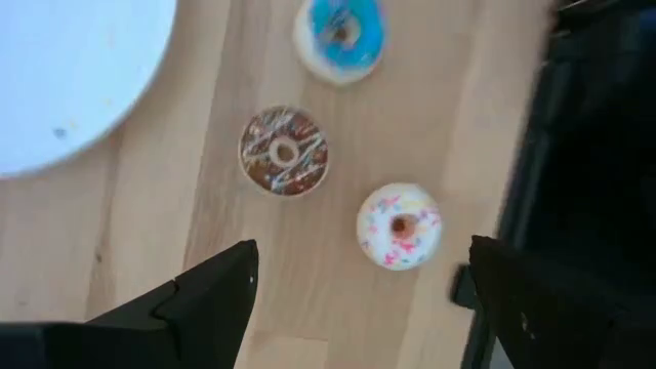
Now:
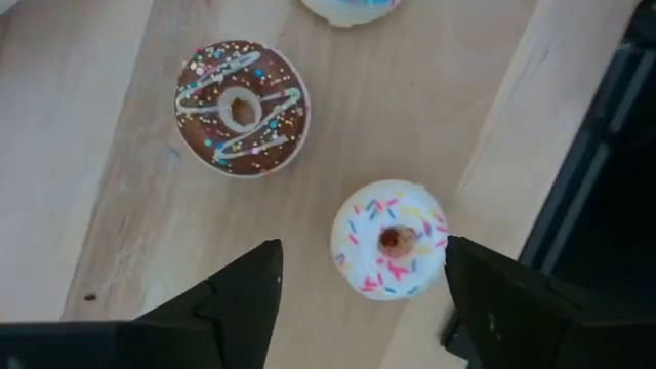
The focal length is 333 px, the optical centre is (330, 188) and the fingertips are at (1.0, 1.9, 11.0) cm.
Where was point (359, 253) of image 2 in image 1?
[379, 238]
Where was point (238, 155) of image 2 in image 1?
[287, 182]
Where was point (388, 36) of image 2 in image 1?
[374, 86]
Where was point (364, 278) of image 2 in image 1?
[385, 255]
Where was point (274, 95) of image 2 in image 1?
[306, 140]
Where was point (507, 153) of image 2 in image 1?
[472, 151]
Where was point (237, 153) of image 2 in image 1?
[287, 181]
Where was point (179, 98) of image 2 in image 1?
[245, 151]
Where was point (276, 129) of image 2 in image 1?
[310, 162]
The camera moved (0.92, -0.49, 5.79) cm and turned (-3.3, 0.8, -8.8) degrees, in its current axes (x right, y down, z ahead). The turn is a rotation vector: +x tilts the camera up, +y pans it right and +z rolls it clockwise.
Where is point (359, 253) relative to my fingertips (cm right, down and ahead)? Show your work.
In image 1: (379, 238)
Lens distortion: small
Corrected for the turn = (379, 238) rotated by (3.3, -0.8, 8.8) degrees = (367, 225)
Shift in y = 225 - 253 = -28 px
Pixels from centre = 225 - 188 = 37 px
Depth = (focal length * move down - pixels from centre * move ahead) / shift = (333 * (-0.49) - 37 * 5.79) / (-28) = (-163.17 - 214.23) / (-28) = -377.4 / (-28) = 13.5 cm
Right of the camera = (x - centre x) * depth / focal length = (359 - 330) * 13.5 / 333 = 1.2 cm
Down from the camera = (y - centre y) * depth / focal length = (253 - 188) * 13.5 / 333 = 2.6 cm
From the fingertips = (right, down, depth) - fingertips = (1.2, 2.6, 13.5) - (1.0, 1.9, 11.0) = (0.2, 0.7, 2.5) cm
If I closed now, would that point be between the fingertips? no
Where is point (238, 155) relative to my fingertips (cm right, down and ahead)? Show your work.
In image 1: (287, 182)
Lens distortion: small
Corrected for the turn = (287, 182) rotated by (3.3, -0.8, 8.8) degrees = (285, 156)
Shift in x = 285 - 238 = 47 px
Pixels from centre = 285 - 330 = -45 px
Depth = (focal length * move right - pixels from centre * move ahead) / shift = (333 * 0.92 - (-45) * 5.79) / 47 = (306.36 - (-260.55)) / 47 = 566.91 / 47 = 12.1 cm
Right of the camera = (x - centre x) * depth / focal length = (238 - 330) * 12.1 / 333 = -3.3 cm
Down from the camera = (y - centre y) * depth / focal length = (155 - 188) * 12.1 / 333 = -1.2 cm
From the fingertips = (right, down, depth) - fingertips = (-3.3, -1.2, 12.1) - (1.0, 1.9, 11.0) = (-4.3, -3.1, 1.1) cm
If I closed now, would that point be between the fingertips? no
